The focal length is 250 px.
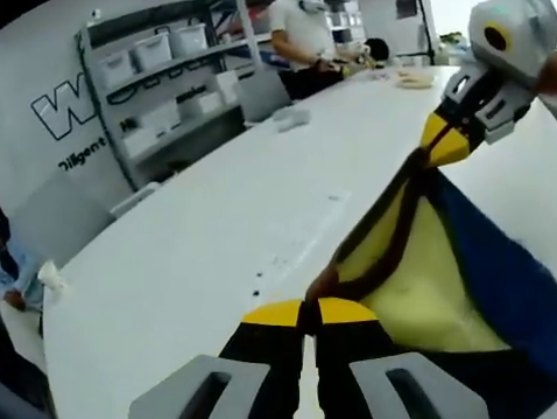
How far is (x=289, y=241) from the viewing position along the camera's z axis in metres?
0.396

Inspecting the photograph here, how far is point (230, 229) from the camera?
47.1 centimetres

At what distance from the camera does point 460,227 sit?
183mm

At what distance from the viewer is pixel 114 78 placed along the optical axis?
132.4 cm

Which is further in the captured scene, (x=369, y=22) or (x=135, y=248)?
(x=369, y=22)

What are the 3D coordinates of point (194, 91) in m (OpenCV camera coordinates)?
(-0.945, -1.236, 2.349)

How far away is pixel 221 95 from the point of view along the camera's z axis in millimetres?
2064

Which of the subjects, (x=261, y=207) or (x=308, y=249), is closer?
(x=308, y=249)

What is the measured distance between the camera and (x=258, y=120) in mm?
1932

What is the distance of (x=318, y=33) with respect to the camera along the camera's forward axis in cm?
120.0

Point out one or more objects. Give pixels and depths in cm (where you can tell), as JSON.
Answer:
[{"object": "table", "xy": [219, 244], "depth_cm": 44.0}, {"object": "garment", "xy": [452, 279]}, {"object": "paper cup", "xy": [50, 279]}]

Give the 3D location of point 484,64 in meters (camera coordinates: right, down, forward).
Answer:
(0.184, -0.128, 0.136)

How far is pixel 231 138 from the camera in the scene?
2.706m

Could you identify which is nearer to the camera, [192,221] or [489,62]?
[489,62]

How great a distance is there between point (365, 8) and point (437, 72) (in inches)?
169.47

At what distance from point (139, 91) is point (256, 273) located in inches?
93.79

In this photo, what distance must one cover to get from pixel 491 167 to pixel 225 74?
7.312ft

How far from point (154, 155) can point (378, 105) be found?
201.1cm
